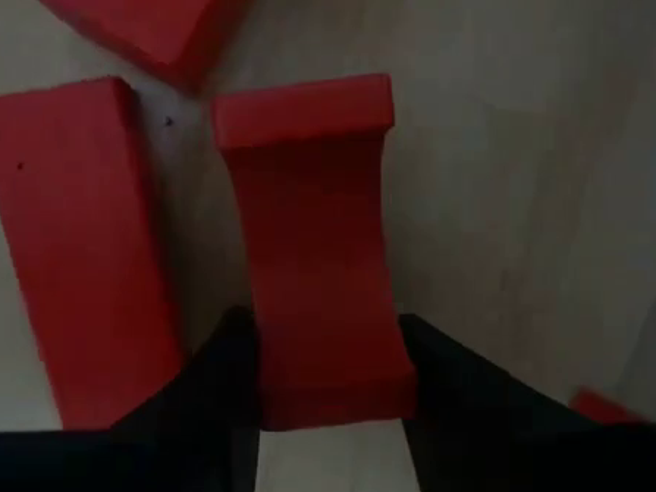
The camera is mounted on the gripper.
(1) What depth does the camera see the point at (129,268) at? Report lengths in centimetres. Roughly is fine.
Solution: 9 centimetres
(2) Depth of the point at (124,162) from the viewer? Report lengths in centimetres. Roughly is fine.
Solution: 9 centimetres
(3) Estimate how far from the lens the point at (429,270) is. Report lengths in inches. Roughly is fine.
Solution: 5 inches
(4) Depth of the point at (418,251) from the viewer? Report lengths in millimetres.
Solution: 122 millimetres
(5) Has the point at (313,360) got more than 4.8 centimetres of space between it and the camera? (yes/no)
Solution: yes
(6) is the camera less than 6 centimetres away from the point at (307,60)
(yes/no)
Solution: no
